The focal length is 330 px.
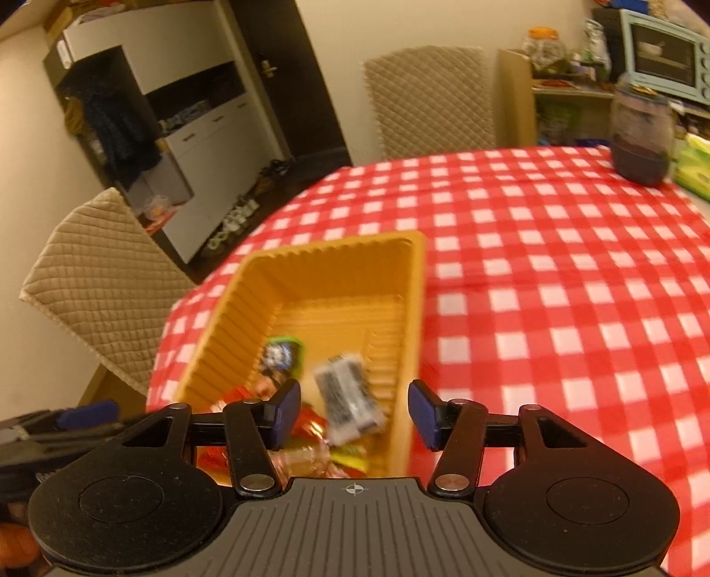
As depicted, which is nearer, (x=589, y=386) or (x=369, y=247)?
(x=589, y=386)

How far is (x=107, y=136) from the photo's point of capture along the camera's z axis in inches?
56.45

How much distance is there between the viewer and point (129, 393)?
1.53 meters

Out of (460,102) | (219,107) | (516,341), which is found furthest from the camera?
(219,107)

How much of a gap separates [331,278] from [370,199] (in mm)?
228

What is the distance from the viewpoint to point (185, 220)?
200.5cm

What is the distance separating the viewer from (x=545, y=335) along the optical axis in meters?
0.28

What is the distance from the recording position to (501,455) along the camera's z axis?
21.6 centimetres

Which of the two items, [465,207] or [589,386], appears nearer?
[589,386]

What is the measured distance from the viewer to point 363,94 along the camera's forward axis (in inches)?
47.21

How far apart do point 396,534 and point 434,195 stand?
508 mm

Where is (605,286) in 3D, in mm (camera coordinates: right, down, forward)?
(272, -21, 283)

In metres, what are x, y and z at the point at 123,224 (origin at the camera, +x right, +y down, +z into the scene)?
(-0.675, -0.240, 0.779)

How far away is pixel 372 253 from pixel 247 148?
281.1 centimetres

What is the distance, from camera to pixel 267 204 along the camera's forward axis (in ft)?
8.40

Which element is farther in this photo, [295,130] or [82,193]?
[295,130]

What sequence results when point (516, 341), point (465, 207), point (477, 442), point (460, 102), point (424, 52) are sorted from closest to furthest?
point (477, 442) < point (516, 341) < point (465, 207) < point (424, 52) < point (460, 102)

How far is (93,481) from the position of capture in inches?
1.75

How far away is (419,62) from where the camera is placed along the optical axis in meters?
0.89

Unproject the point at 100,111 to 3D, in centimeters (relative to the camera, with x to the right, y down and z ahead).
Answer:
(-155.9, -120.6, 132.1)

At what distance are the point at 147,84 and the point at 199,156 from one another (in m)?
0.71

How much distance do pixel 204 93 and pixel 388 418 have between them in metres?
2.99

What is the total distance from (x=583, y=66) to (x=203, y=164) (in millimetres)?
2384
